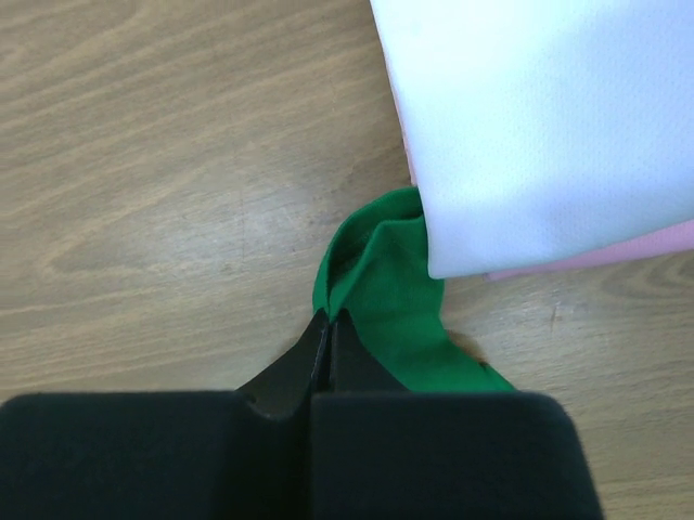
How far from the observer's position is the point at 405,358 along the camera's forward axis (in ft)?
0.577

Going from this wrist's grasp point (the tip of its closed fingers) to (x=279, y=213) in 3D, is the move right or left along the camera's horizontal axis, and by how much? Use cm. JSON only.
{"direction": "left", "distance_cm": 2.4}

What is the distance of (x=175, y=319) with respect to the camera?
0.653 ft

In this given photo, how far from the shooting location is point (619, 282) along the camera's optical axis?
16.7 centimetres

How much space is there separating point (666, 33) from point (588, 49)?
1.4cm

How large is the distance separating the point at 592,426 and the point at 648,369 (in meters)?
0.033

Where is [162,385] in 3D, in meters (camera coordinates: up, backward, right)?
(-0.060, -0.207, -0.092)

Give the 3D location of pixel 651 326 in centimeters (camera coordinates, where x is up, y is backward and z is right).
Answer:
(-2.6, -16.8, 12.0)

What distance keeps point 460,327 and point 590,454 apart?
3.13 inches

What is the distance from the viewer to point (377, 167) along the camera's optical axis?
17.2 cm

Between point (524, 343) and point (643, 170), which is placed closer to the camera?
point (643, 170)

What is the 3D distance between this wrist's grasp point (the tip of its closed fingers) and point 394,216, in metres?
0.047

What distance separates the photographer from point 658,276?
164mm

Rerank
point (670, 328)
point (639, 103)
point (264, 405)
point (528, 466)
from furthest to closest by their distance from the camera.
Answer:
1. point (670, 328)
2. point (639, 103)
3. point (264, 405)
4. point (528, 466)

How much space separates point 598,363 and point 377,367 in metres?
0.127

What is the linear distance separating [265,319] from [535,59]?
0.144 metres

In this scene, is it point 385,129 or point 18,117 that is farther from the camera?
point 18,117

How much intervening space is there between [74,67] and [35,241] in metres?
0.083

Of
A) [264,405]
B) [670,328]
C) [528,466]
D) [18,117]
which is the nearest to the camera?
[528,466]

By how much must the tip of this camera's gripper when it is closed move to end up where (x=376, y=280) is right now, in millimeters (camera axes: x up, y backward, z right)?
(13, -16, 16)

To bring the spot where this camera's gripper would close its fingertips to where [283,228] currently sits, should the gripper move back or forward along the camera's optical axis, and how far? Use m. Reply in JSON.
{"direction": "forward", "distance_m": 0.034}

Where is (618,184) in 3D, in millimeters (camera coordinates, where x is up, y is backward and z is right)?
(19, -101, 64)

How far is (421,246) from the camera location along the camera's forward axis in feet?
0.517

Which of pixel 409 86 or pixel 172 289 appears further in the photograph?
pixel 172 289

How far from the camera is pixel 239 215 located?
7.27 inches

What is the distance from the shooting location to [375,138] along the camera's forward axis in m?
0.170

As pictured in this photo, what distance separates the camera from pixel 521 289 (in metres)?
0.173
